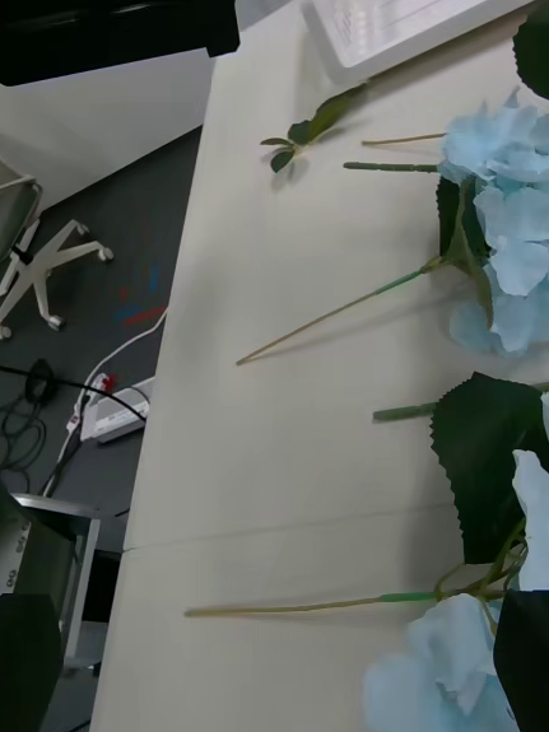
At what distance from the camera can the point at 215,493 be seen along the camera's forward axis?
381mm

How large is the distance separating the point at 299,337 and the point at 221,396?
0.276 ft

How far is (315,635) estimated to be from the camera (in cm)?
29.2

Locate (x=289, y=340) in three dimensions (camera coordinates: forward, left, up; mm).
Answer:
(426, -13, 22)

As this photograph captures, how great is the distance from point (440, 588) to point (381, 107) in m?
0.483

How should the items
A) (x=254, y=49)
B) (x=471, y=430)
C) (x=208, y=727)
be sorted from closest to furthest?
(x=471, y=430), (x=208, y=727), (x=254, y=49)

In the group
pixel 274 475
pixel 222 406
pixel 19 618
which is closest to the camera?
pixel 19 618

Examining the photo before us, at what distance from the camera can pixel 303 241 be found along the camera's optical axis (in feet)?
1.595

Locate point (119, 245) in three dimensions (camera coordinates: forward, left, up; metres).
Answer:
(2.320, 0.727, 0.567)

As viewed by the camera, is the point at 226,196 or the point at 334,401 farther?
the point at 226,196

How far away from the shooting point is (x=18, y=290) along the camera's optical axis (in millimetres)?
2396

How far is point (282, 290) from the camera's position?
18.26 inches

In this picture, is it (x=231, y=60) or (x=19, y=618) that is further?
(x=231, y=60)

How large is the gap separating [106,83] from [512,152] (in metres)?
2.588

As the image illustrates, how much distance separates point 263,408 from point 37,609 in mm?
314

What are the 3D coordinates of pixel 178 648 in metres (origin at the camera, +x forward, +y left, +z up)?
(0.329, 0.063, -0.187)

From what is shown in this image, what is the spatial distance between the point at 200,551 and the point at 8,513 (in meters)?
0.297

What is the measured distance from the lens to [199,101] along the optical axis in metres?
2.426

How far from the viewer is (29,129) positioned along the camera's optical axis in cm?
254.1

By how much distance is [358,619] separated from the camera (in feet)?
0.938

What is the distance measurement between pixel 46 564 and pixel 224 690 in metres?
0.364

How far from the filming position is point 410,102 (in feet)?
1.701

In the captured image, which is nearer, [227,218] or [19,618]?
[19,618]
